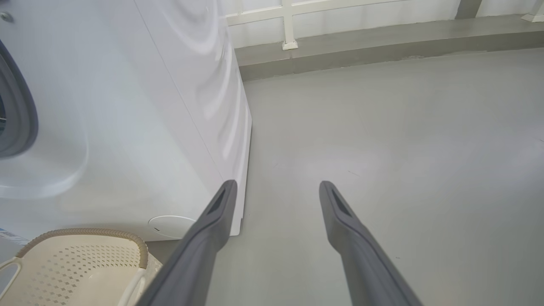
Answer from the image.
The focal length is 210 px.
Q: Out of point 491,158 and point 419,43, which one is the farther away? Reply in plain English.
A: It's point 419,43.
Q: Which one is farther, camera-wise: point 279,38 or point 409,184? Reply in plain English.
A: Point 279,38 is further away.
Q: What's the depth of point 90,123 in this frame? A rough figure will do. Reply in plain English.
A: The camera is 0.23 metres from point 90,123.
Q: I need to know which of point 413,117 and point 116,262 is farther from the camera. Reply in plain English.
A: Point 413,117, I'd say.
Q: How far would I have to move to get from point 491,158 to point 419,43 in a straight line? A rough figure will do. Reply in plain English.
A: Looks like 0.63 metres.
